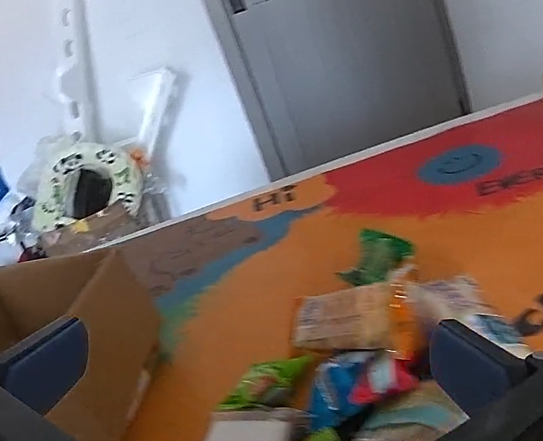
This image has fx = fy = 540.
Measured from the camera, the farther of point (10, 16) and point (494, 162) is point (10, 16).
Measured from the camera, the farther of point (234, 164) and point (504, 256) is point (234, 164).
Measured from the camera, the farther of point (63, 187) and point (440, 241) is point (63, 187).
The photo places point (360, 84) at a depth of 6.6 ft.
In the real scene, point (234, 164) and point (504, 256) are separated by 5.8 ft, point to point.
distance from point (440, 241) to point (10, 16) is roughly 6.4 ft
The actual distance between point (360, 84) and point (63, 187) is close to 3.8 ft.
